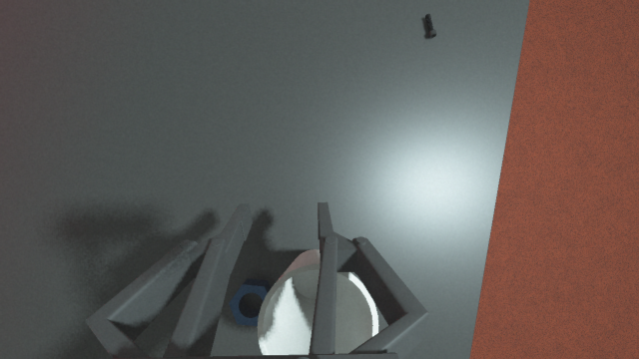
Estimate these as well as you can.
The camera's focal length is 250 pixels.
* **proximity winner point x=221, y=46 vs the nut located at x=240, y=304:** the nut located at x=240, y=304
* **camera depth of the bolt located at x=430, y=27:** 0.247 m
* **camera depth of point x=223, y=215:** 0.228 m
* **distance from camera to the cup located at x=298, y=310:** 0.194 m
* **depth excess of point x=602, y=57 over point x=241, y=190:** 1.006 m
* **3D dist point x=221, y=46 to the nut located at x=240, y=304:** 0.241 m
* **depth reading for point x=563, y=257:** 1.138 m
